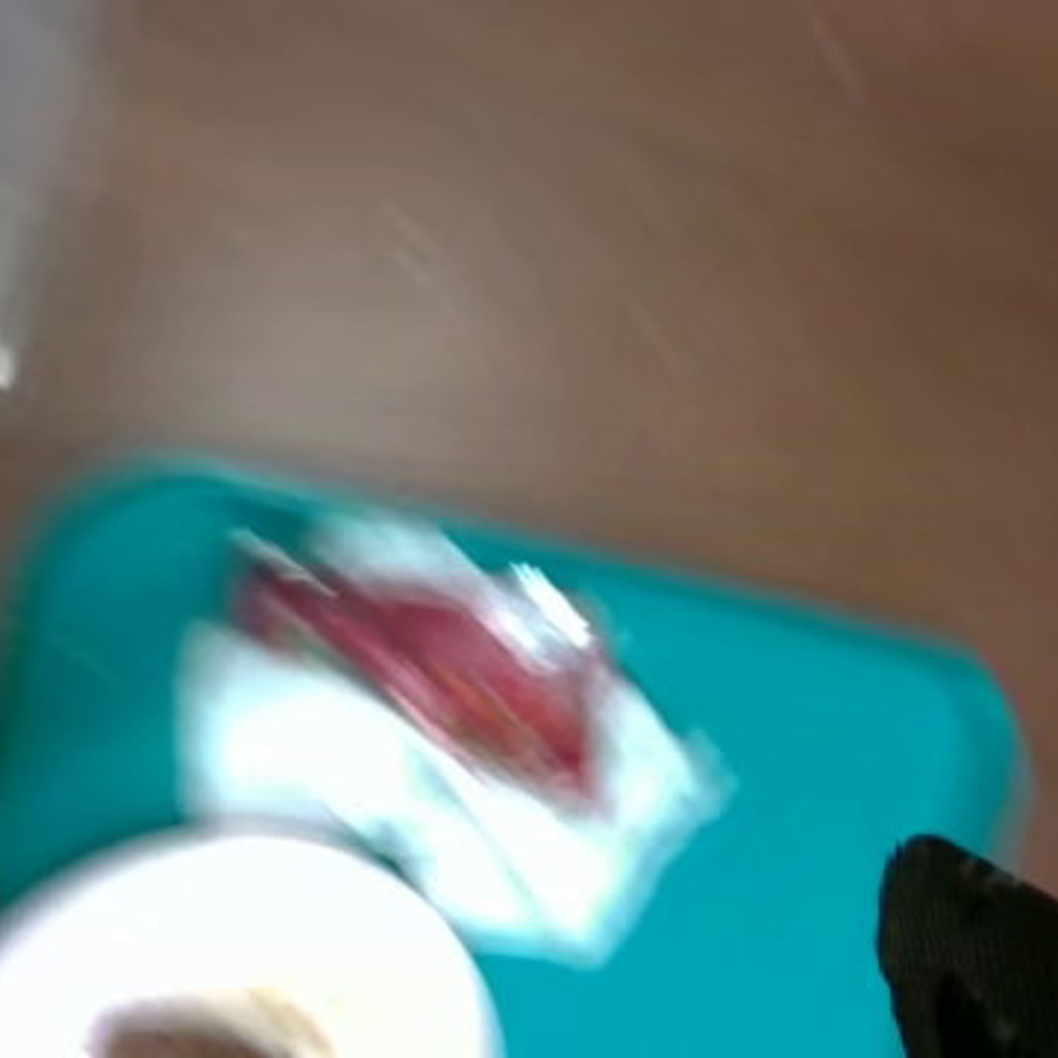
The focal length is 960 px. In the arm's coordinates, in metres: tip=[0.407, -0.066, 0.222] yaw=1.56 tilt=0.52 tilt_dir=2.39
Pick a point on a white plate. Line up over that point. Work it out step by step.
White plate: pixel (233, 921)
Spot straight below the gripper: (184, 582)
Error right in the image ~ 0.014 m
Error up in the image ~ -0.113 m
Image right, in the arm's axes = (cos(yaw), sin(yaw)) = (cos(1.56), sin(1.56)) = (0.011, 1.000)
Image up, in the arm's axes = (-sin(yaw), cos(yaw)) = (-1.000, 0.011)
Move = error right * image right + error up * image up = 0.014 * (0.011, 1.000) + (-0.113) * (-1.000, 0.011) = (0.113, 0.013) m
Target = tip + move = (0.407, -0.066) + (0.113, 0.013) = (0.520, -0.053) m
Distance to move = sqrt(0.113**2 + 0.013**2) = 0.114 m
Lined up before the move (within 0.02 m)? 0.114 >= 0.02, so no
